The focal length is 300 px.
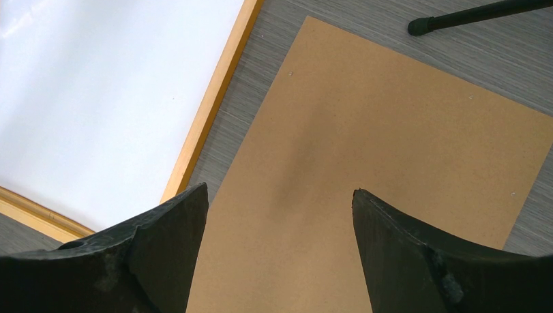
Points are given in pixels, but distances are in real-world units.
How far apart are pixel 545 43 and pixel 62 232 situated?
0.596 meters

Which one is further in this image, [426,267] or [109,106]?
[109,106]

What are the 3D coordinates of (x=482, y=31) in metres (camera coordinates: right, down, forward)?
(0.234, -0.142, 0.327)

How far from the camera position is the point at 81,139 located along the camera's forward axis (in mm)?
382

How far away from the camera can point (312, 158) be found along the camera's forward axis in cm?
33.9

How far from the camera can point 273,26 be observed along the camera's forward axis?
363mm

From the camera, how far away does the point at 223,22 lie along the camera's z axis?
36.8 centimetres

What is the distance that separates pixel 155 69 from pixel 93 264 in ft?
1.178

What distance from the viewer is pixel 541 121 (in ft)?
1.014

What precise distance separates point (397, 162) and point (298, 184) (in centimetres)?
11.3

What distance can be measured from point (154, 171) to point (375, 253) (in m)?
0.316

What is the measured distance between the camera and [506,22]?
0.325 meters

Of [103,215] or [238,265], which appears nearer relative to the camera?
[238,265]

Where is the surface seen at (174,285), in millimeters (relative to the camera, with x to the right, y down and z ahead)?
(-37, 47, 108)

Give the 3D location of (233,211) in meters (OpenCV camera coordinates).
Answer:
(-0.050, 0.065, 0.346)

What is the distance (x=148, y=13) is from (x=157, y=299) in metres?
0.392

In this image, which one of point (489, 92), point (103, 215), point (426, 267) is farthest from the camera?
point (103, 215)

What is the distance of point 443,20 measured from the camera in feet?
0.974

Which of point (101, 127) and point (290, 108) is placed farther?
point (101, 127)

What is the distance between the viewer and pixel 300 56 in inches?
13.88

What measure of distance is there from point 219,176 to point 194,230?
0.224m

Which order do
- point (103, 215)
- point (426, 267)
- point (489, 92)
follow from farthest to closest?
point (103, 215), point (489, 92), point (426, 267)

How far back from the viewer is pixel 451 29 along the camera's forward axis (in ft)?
1.091
